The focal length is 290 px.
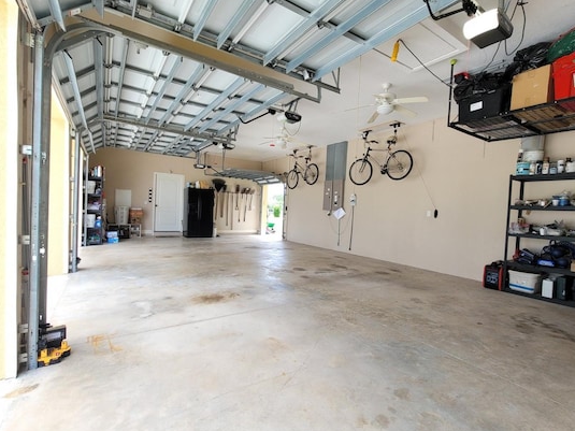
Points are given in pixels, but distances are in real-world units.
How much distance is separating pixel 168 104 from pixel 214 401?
4.62 m

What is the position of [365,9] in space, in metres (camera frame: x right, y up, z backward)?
(0.60, 1.58, -2.25)

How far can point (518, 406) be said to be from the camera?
5.69 ft

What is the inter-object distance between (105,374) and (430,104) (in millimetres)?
5764

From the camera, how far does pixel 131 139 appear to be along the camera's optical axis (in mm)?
7862

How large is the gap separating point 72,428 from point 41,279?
1.08m

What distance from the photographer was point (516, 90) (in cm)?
350

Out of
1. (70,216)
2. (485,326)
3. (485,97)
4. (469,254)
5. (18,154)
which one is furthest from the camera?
(469,254)

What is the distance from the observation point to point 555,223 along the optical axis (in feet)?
14.1

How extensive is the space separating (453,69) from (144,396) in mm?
4680

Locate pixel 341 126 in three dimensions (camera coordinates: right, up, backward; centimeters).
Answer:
(122, 202, -662)

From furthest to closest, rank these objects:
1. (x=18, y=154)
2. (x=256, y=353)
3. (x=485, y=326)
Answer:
(x=485, y=326) → (x=256, y=353) → (x=18, y=154)

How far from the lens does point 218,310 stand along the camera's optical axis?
314 cm

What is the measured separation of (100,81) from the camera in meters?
3.75

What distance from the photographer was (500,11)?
2246 mm

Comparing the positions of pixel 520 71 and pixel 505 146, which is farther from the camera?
pixel 505 146

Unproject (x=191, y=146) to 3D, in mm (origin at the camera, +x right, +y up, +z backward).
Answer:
(-2838, 2022, -8577)

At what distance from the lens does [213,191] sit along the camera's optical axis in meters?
10.1

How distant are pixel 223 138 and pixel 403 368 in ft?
19.5

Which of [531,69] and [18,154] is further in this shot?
[531,69]

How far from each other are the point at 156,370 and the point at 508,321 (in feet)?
11.7

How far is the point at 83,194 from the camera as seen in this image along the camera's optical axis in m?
6.59
